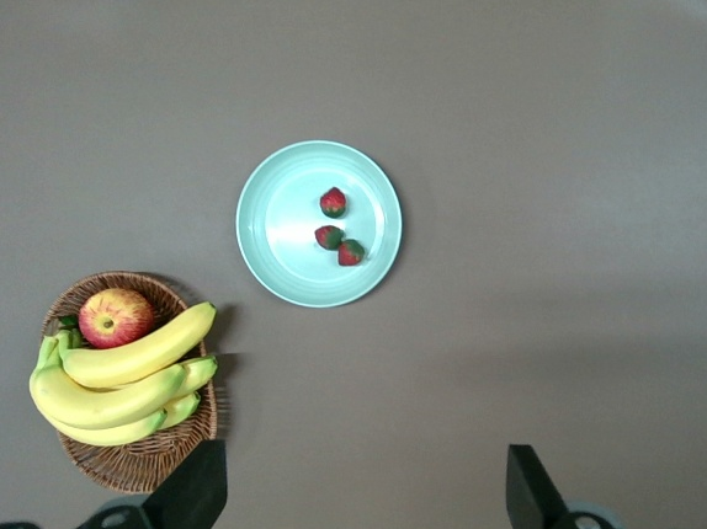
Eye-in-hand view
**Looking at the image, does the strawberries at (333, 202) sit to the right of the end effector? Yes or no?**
no

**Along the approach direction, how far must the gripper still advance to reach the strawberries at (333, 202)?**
about 40.9 centimeters

